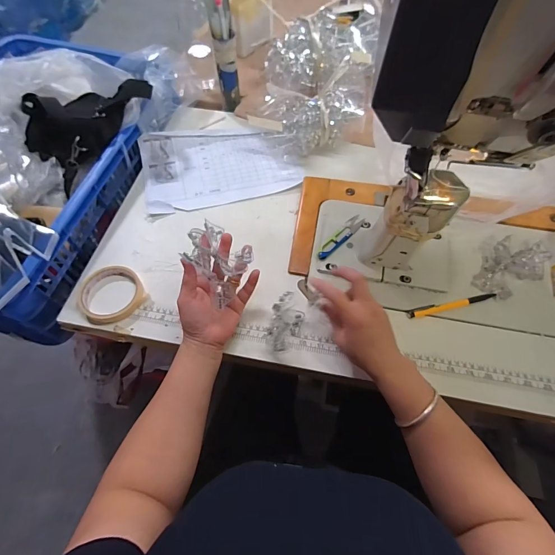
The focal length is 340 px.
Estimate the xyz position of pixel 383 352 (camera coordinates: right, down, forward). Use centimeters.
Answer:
(12.4, 8.7, 39.5)

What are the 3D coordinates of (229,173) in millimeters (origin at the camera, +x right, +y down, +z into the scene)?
(-92, -197, 642)

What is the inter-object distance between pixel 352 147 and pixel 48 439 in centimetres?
122.0

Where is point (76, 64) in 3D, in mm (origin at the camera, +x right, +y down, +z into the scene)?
(-388, -412, 654)

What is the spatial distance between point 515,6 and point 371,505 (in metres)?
0.352

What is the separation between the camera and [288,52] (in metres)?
0.619

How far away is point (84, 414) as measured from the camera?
3.527 feet

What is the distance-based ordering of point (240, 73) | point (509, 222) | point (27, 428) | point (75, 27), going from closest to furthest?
point (509, 222), point (240, 73), point (27, 428), point (75, 27)

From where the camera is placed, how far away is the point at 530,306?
0.492 meters

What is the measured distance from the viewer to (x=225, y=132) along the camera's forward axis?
69.4 cm

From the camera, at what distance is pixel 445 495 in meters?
0.358

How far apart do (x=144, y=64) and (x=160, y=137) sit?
0.521 ft

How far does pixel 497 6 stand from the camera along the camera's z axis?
185 millimetres

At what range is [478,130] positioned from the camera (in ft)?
0.904

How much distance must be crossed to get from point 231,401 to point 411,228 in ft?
1.437

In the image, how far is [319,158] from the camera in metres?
0.668

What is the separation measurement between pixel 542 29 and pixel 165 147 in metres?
0.608

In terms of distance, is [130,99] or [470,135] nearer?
[470,135]

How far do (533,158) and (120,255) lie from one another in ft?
1.787

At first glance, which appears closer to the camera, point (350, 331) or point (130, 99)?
point (350, 331)

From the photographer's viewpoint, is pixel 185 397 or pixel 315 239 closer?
pixel 185 397

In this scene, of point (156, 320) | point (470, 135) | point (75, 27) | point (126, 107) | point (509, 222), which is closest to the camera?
point (470, 135)

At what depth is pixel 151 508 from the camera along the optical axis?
13.24 inches
